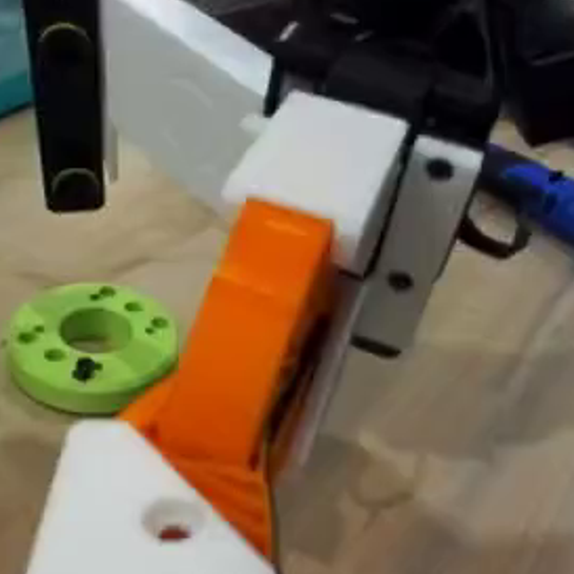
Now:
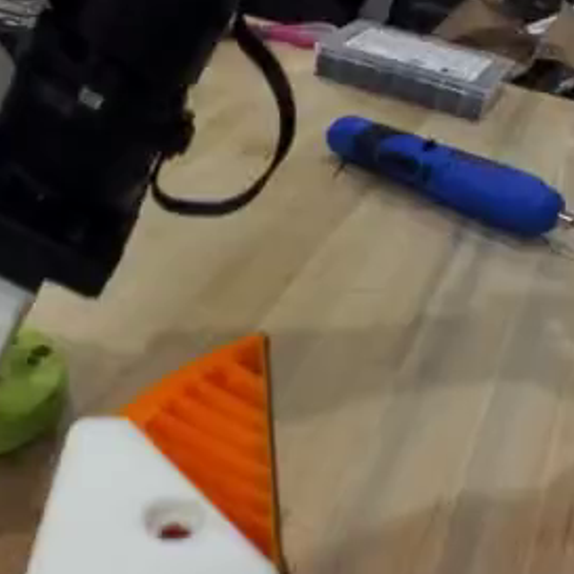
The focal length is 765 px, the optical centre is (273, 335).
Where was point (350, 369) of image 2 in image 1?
[451, 385]
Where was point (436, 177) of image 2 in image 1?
[560, 209]
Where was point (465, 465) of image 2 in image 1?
[559, 498]
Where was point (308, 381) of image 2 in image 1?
[408, 390]
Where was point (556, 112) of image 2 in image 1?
out of view
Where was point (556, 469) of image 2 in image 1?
out of view
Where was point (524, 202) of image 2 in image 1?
out of view
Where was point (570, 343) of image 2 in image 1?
out of view
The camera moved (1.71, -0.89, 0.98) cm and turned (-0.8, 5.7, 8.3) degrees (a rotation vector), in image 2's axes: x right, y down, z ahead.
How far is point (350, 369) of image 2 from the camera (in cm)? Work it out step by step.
Match in image 1: (451, 385)
Lens distortion: small
With the camera's turn undone = (451, 385) rotated by (0.8, -5.7, -8.3) degrees = (377, 353)
Disparity in x = 377 - 350 = 27 px
Pixels from centre = 377 - 273 = 104 px
Depth = (focal length * move right - pixels from centre * move ahead) / disparity = (765 * 1.71 - 104 * 0.98) / 27 = (1308.15 - 101.92) / 27 = 1206.23 / 27 = 44.7 cm
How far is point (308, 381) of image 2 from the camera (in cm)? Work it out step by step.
Match in image 1: (408, 390)
Lens distortion: small
With the camera's turn undone = (408, 390) rotated by (0.8, -5.7, -8.3) degrees = (336, 364)
Disparity in x = 336 - 308 = 28 px
Pixels from centre = 336 - 273 = 63 px
Depth = (focal length * move right - pixels from centre * move ahead) / disparity = (765 * 1.71 - 63 * 0.98) / 28 = (1308.15 - 61.74) / 28 = 1246.41 / 28 = 44.5 cm
